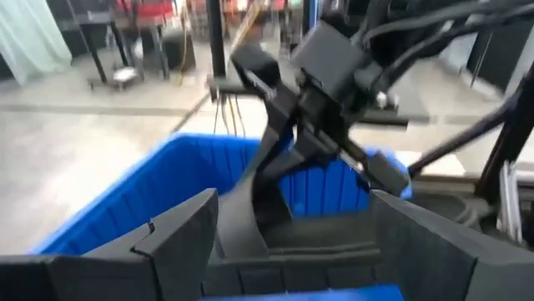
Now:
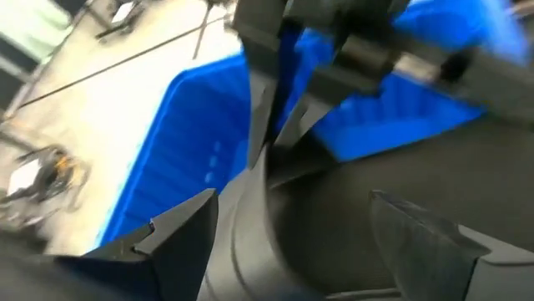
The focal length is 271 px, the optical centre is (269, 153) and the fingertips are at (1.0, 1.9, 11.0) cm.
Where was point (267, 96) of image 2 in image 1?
[270, 143]
